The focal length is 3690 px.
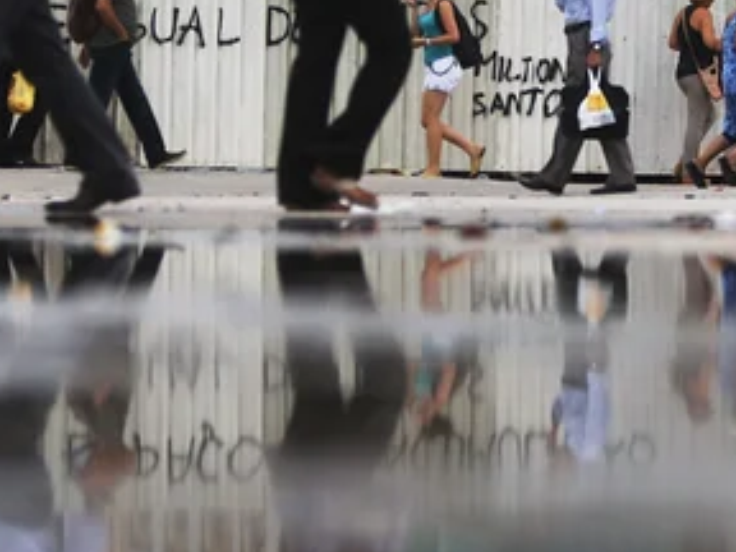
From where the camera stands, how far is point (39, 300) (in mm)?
8873

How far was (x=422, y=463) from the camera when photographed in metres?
5.42

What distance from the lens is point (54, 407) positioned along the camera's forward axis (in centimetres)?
620

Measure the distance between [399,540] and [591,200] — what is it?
13066mm

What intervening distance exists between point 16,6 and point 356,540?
25.2 ft

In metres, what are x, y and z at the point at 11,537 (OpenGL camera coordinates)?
(-0.44, -0.32, -4.59)

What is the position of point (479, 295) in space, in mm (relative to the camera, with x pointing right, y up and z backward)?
(282, -49, -9367)

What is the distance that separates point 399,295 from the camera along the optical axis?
9.27 meters

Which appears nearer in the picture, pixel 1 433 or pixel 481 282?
pixel 1 433

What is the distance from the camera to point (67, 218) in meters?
13.5

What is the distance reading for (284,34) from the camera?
27.9 m

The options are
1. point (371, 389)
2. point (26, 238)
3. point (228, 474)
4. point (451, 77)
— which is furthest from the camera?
point (451, 77)

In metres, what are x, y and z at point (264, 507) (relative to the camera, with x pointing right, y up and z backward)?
(-0.14, -0.31, -4.91)

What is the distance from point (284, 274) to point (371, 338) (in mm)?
2451

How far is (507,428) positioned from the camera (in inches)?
234

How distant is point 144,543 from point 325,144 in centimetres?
931

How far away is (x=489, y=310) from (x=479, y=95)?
19269 millimetres

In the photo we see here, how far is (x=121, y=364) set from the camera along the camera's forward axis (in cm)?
709

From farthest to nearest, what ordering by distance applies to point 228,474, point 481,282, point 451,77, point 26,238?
1. point 451,77
2. point 26,238
3. point 481,282
4. point 228,474

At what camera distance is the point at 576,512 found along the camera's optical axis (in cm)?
486

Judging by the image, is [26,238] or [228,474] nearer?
[228,474]

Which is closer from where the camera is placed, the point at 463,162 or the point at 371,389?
the point at 371,389

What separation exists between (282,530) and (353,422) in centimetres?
133
